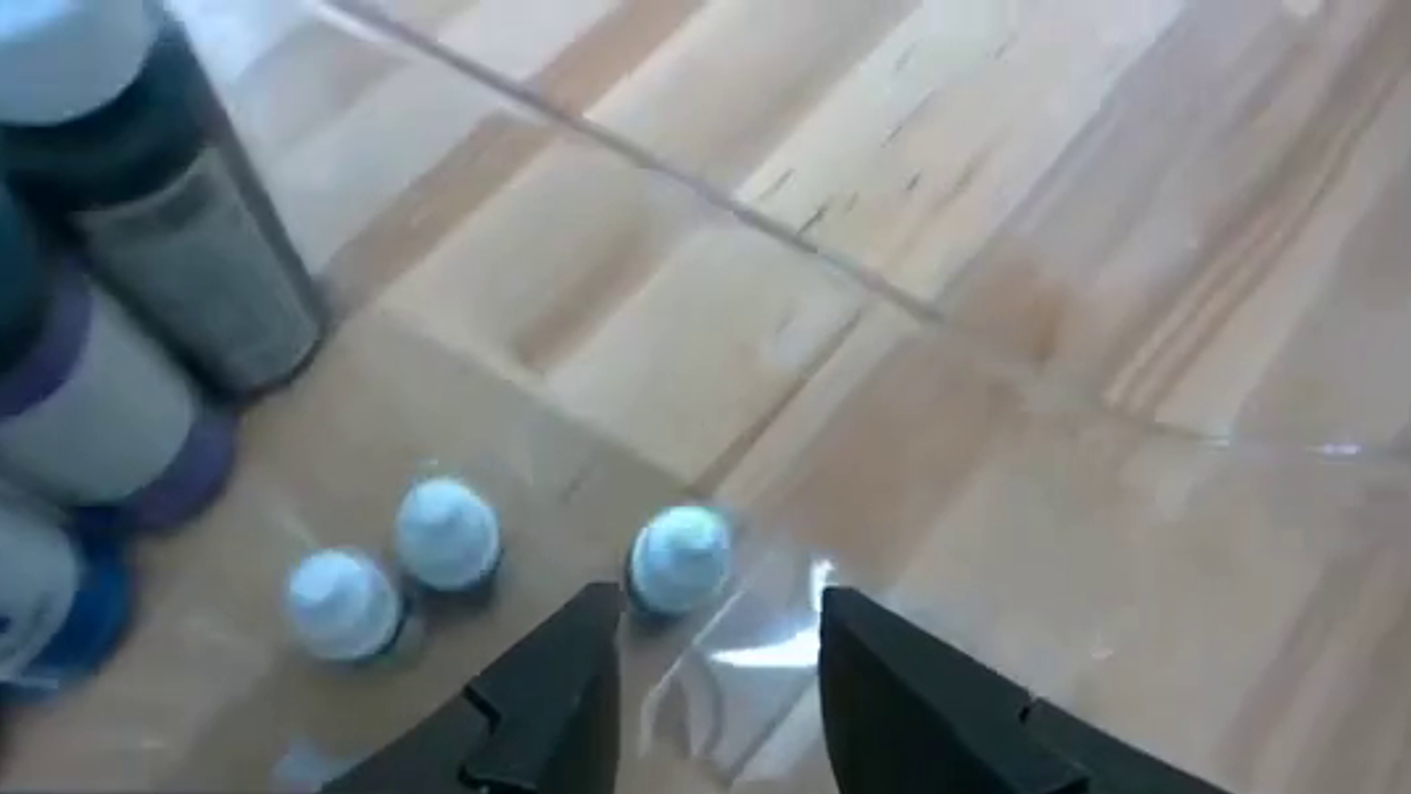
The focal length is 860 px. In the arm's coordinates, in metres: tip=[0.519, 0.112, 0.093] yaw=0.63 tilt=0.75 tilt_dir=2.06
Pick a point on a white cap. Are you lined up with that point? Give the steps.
White cap: at (30, 61)
Spot straight below the gripper: (661, 712)
Offset right in the picture ≈ -0.091 m
Offset up in the picture ≈ 0.065 m
Picture right, in the arm's axes = (cos(yaw), sin(yaw)) = (cos(0.63), sin(0.63)) = (0.808, 0.589)
Picture up, in the arm's axes = (-sin(yaw), cos(yaw)) = (-0.589, 0.808)
Move = offset right × picture right + offset up × picture up = -0.091 × (0.808, 0.589) + 0.065 × (-0.589, 0.808) = (-0.112, -0.001) m
New position = tip + move = (0.519, 0.112) + (-0.112, -0.001) = (0.407, 0.111) m
Distance to move = √((-0.112)² + (-0.001)²) = 0.112 m
Lined up (within 0.02 m)? 0.112 ≥ 0.02, so no
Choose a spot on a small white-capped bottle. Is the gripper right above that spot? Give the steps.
Small white-capped bottle: at (346, 610)
Spot straight below the gripper: (661, 712)
Offset right in the picture ≈ -0.056 m
Offset up in the picture ≈ 0.010 m
Picture right, in the arm's axes = (cos(yaw), sin(yaw)) = (cos(0.63), sin(0.63)) = (0.808, 0.589)
Picture up, in the arm's axes = (-sin(yaw), cos(yaw)) = (-0.589, 0.808)
Move = offset right × picture right + offset up × picture up = -0.056 × (0.808, 0.589) + 0.010 × (-0.589, 0.808) = (-0.051, -0.025) m
New position = tip + move = (0.519, 0.112) + (-0.051, -0.025) = (0.468, 0.087) m
Distance to move = √((-0.051)² + (-0.025)²) = 0.057 m
Lined up (within 0.02 m)? 0.057 ≥ 0.02, so no
